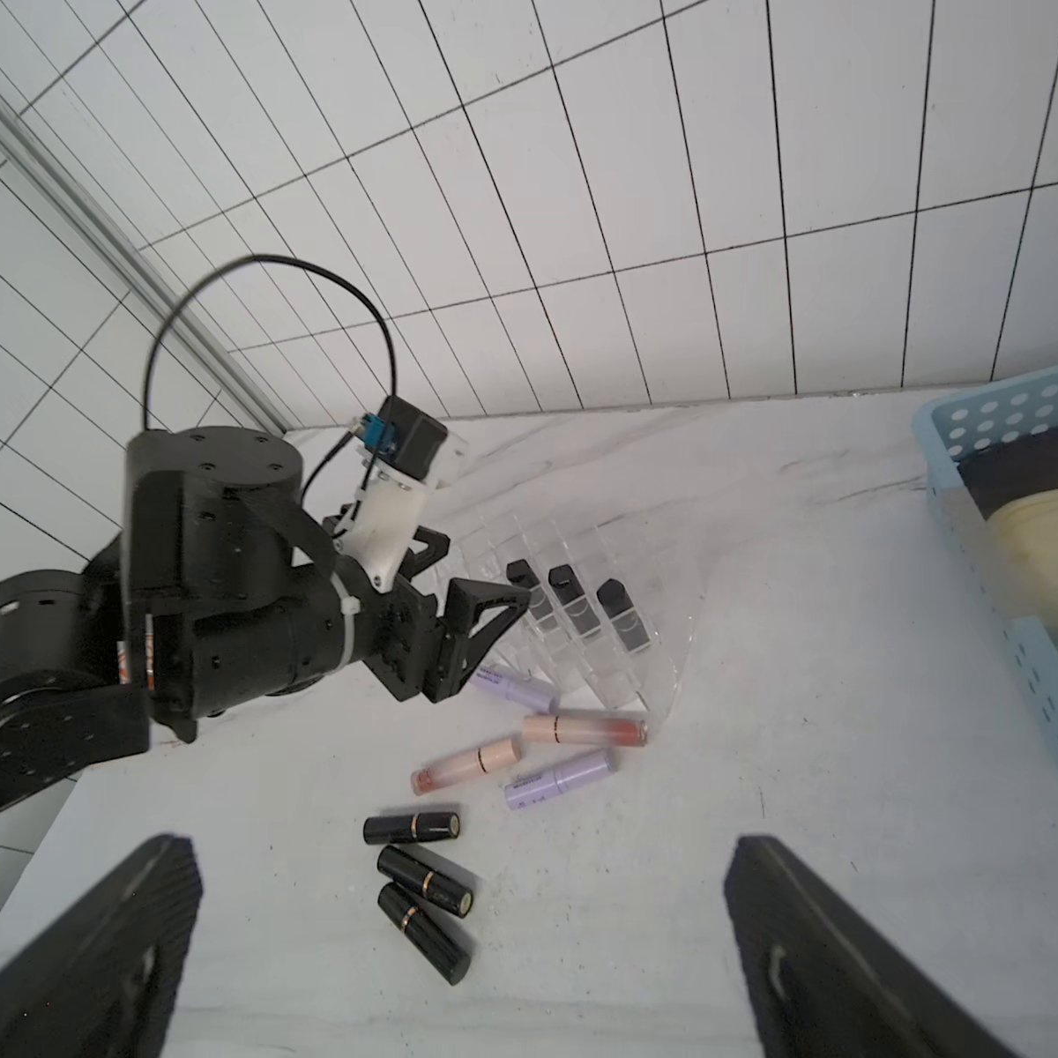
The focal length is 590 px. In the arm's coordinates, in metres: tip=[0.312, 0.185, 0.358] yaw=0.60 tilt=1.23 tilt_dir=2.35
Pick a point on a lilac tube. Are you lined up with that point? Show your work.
Lilac tube: pixel (593, 765)
Where the gripper would land, going straight down: (737, 1029)
Offset right in the image: about -0.056 m
Offset up in the image: about 0.139 m
Image right, in the arm's axes = (cos(yaw), sin(yaw)) = (cos(0.60), sin(0.60)) = (0.825, 0.565)
Image up, in the arm's axes = (-sin(yaw), cos(yaw)) = (-0.565, 0.825)
Move = offset right * image right + offset up * image up = -0.056 * (0.825, 0.565) + 0.139 * (-0.565, 0.825) = (-0.125, 0.083) m
Target = tip + move = (0.312, 0.185) + (-0.125, 0.083) = (0.187, 0.268) m
Distance to move = sqrt((-0.125)^2 + 0.083^2) = 0.150 m
Lined up (within 0.02 m)? 0.150 >= 0.02, so no
